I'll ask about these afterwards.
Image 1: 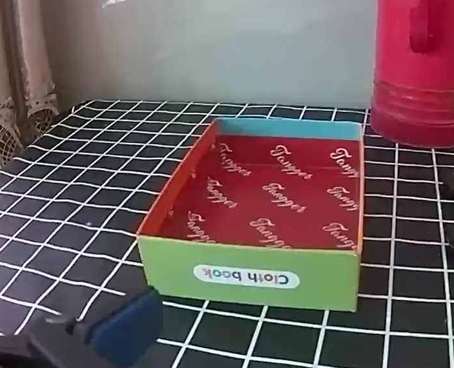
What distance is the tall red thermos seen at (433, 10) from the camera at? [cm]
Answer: Around 47.6 cm
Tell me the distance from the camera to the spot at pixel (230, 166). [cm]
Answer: Around 55.0 cm
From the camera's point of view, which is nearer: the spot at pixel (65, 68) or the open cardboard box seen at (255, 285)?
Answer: The open cardboard box seen at (255, 285)
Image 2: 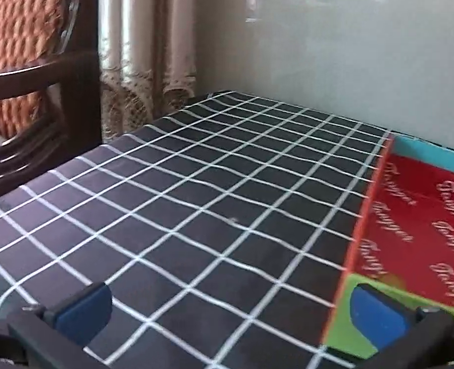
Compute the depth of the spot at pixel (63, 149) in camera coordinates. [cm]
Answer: Around 69.4 cm
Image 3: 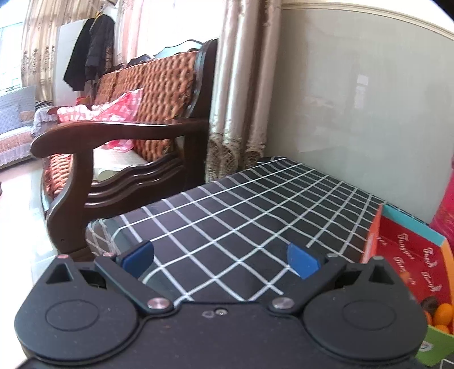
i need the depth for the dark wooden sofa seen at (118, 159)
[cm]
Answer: Around 71.7 cm
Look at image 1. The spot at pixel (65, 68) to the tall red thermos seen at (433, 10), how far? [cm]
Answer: Around 64.5 cm
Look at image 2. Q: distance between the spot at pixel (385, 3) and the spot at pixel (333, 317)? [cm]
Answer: Around 49.8 cm
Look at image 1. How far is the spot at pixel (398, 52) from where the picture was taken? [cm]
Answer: Around 53.0 cm
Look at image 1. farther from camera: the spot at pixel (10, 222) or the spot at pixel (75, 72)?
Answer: The spot at pixel (75, 72)
